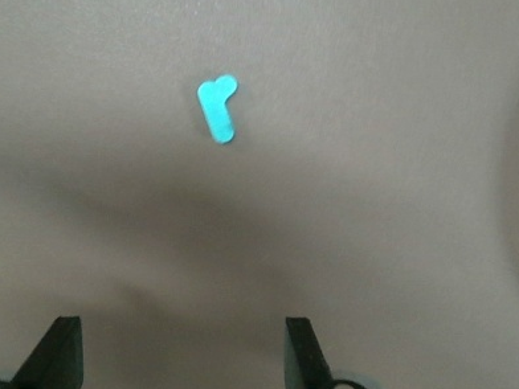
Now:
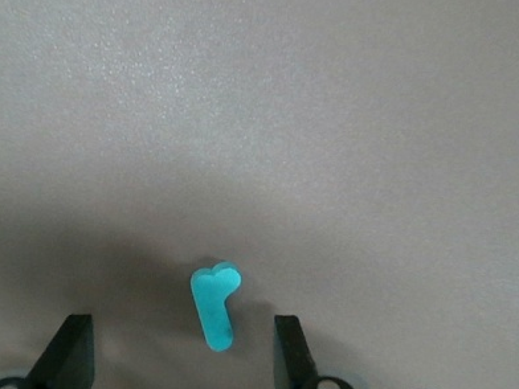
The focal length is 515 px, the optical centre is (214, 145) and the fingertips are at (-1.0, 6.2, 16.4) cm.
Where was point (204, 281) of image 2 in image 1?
[207, 86]
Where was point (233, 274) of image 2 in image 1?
[230, 80]
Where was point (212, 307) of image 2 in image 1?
[215, 107]
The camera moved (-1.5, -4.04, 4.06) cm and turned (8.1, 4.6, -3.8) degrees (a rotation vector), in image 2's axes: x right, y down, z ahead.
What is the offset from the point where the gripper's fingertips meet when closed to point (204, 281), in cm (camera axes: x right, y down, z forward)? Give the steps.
Match in image 1: (207, 86)
Lens distortion: small
With the camera's turn undone = (207, 86) rotated by (-8.1, -4.6, 3.8) degrees = (167, 157)
Parallax in y = 157 - 281 = -124 px
Pixels from centre = 157 - 145 = 12 px
Depth = (focal length × move down - pixels from centre × move ahead) / parallax = (515 × (-4.04) - 12 × 4.06) / (-124) = (-2080.6 - 48.72) / (-124) = -2129.32 / (-124) = 17.2 cm
Right of the camera = (x - centre x) × depth / focal length = (204 - 214) × 17.2 / 515 = -0.3 cm
Down from the camera = (y - centre y) × depth / focal length = (281 - 145) × 17.2 / 515 = 4.5 cm
Offset = (right, down, depth) - fingertips = (-0.3, 4.5, 17.2) - (-1.0, 6.2, 16.4) = (0.7, -1.7, 0.8) cm
Between the fingers? maybe
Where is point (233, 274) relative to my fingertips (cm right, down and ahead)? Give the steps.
Match in image 1: (230, 80)
Lens distortion: small
With the camera's turn undone = (230, 80) rotated by (-8.1, -4.6, 3.8) degrees = (190, 153)
Parallax in y = 153 - 274 = -121 px
Pixels from centre = 153 - 145 = 8 px
Depth = (focal length × move down - pixels from centre × move ahead) / parallax = (515 × (-4.04) - 8 × 4.06) / (-121) = (-2080.6 - 32.48) / (-121) = -2113.08 / (-121) = 17.5 cm
Right of the camera = (x - centre x) × depth / focal length = (233 - 214) × 17.5 / 515 = 0.6 cm
Down from the camera = (y - centre y) × depth / focal length = (274 - 145) × 17.5 / 515 = 4.4 cm
Offset = (right, down, depth) - fingertips = (0.6, 4.4, 17.5) - (-1.0, 6.2, 16.4) = (1.6, -1.8, 1.1) cm
Between the fingers? maybe
